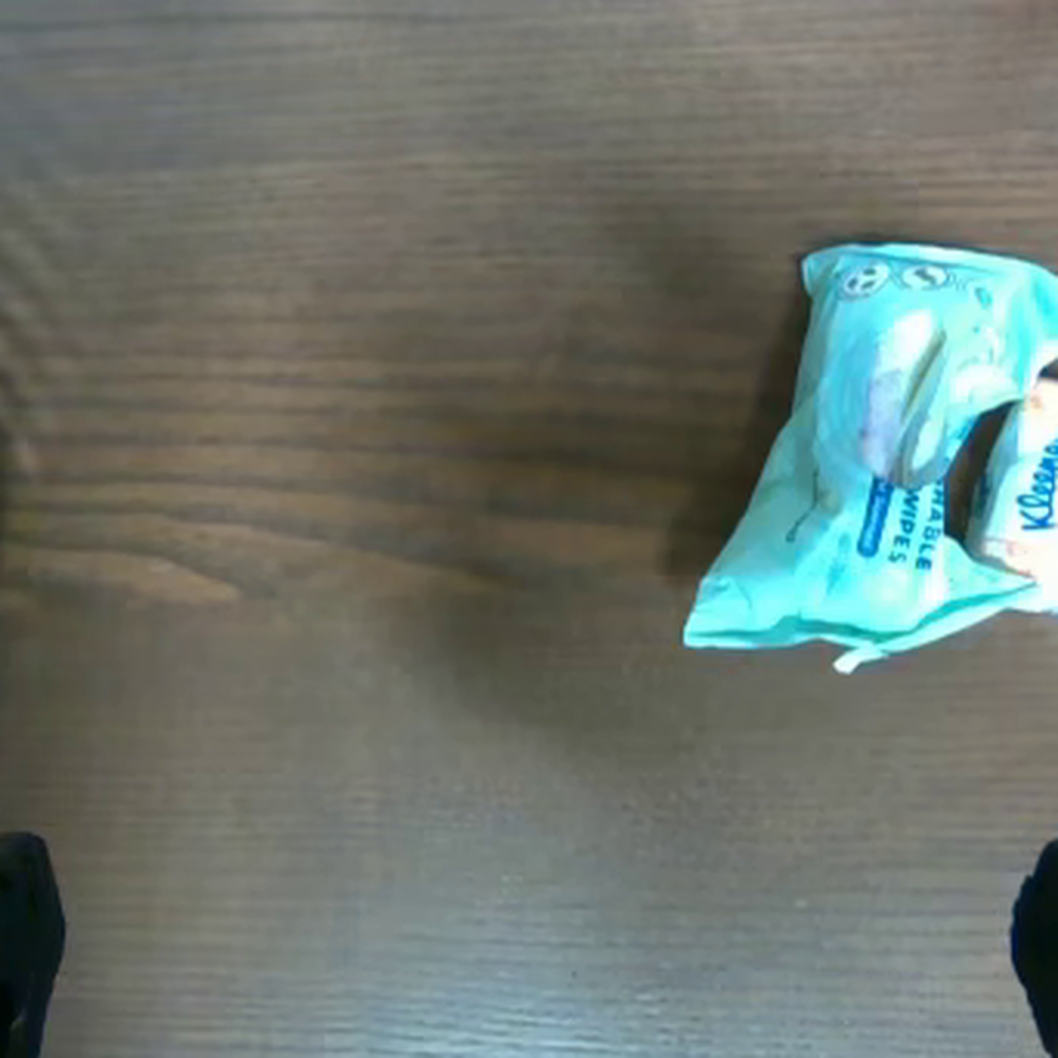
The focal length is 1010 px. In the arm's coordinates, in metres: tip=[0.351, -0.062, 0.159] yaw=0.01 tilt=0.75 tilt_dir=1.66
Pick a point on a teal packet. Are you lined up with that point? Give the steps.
Teal packet: at (842, 570)
Going straight down, the gripper lands at: (573, 863)
Error right in the image: about 0.063 m
Error up in the image: about 0.063 m
Image right, in the arm's axes = (cos(yaw), sin(yaw)) = (cos(0.01), sin(0.01)) = (1.000, 0.010)
Image up, in the arm's axes = (-sin(yaw), cos(yaw)) = (-0.010, 1.000)
Move = error right * image right + error up * image up = 0.063 * (1.000, 0.010) + 0.063 * (-0.010, 1.000) = (0.062, 0.064) m
Goal = tip + move = (0.351, -0.062) + (0.062, 0.064) = (0.413, 0.002) m
Distance to move = sqrt(0.062^2 + 0.064^2) = 0.089 m
Lined up (within 0.02 m)? 0.089 >= 0.02, so no
